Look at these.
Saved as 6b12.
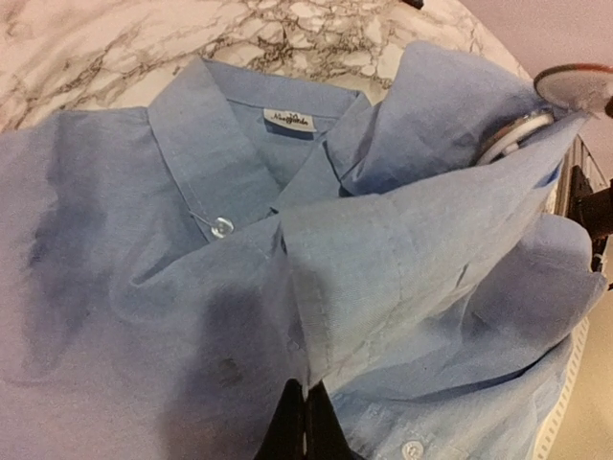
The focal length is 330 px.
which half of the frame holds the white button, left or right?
Right
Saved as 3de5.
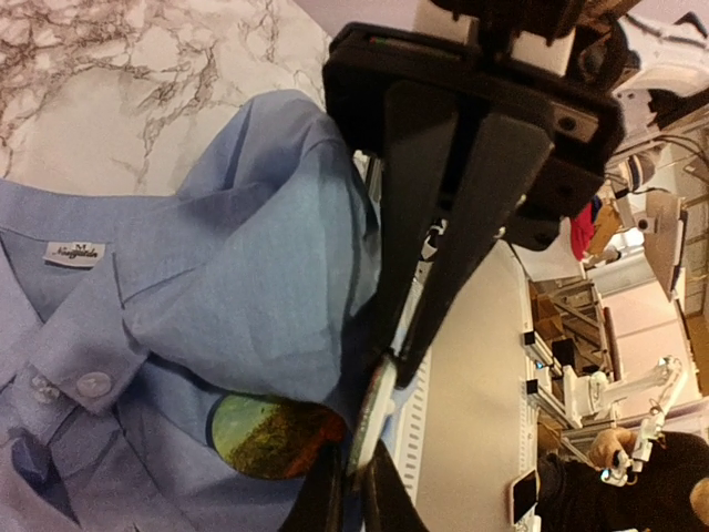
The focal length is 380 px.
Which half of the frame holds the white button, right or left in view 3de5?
Left
